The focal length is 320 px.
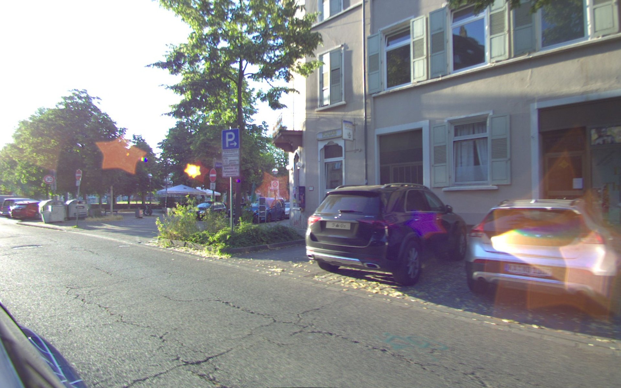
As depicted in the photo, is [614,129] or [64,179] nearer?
[614,129]

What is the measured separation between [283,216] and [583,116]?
19584 millimetres

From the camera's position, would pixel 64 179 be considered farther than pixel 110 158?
Yes

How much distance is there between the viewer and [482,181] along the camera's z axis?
1074cm

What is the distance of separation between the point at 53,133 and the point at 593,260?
110 ft

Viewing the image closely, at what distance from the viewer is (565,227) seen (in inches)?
160

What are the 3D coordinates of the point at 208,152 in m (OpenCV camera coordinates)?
(-9.86, -4.02, 32.69)

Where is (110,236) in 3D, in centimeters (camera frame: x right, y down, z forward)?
(-852, 186, 1405)

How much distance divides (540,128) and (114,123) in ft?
81.5

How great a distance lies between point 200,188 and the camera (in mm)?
34728

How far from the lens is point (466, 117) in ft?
35.8

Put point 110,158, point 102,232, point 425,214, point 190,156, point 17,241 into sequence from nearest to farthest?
1. point 425,214
2. point 17,241
3. point 102,232
4. point 110,158
5. point 190,156

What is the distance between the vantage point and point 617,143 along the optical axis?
8.51 m

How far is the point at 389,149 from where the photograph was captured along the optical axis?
13.0 m

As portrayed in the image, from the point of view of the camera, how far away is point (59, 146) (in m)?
26.8

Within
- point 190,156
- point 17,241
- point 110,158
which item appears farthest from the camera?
point 190,156

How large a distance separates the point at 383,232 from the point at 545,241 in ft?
6.80

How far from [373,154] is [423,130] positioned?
2184 millimetres

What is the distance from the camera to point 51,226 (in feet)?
65.0

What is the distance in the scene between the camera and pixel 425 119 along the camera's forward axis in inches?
466

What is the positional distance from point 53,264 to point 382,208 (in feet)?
25.2

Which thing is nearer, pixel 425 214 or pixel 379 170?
pixel 425 214

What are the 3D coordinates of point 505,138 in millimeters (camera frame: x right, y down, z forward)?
(6261, -1675, 10138)
